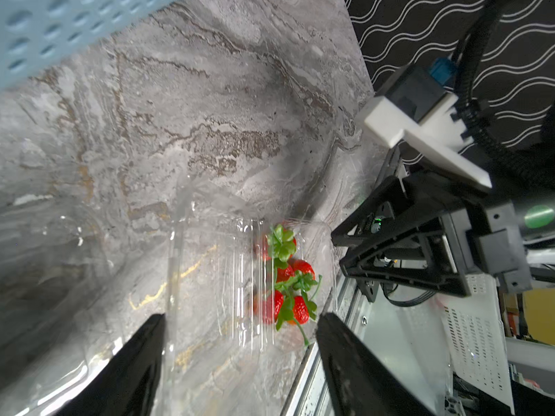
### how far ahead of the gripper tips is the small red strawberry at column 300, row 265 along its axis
12.4 centimeters.

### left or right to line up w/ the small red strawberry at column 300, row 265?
Right.

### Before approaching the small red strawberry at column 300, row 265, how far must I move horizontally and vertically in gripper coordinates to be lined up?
5.7 centimeters right; 8.1 centimeters down.

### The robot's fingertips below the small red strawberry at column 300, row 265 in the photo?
Yes.

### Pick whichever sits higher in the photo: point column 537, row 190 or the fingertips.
Point column 537, row 190.

